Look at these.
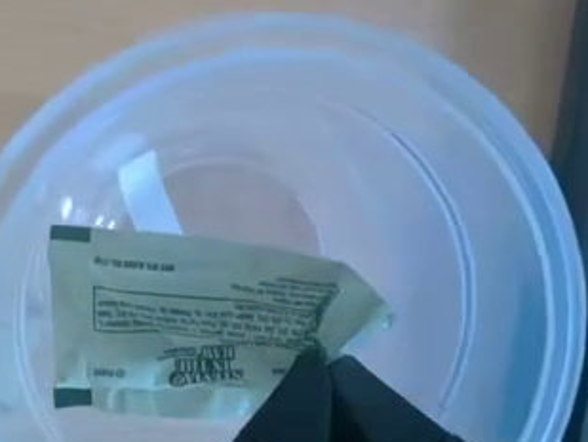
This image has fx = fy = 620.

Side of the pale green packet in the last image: left.
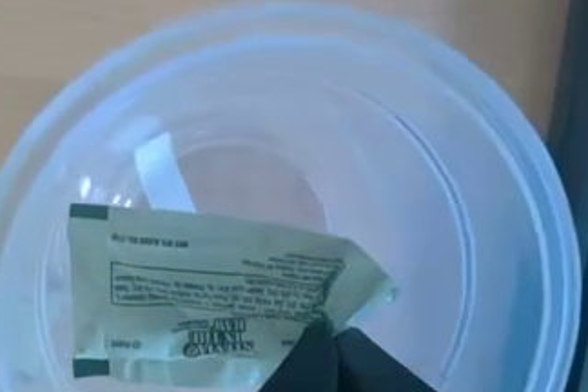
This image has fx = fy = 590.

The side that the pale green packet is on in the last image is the left.
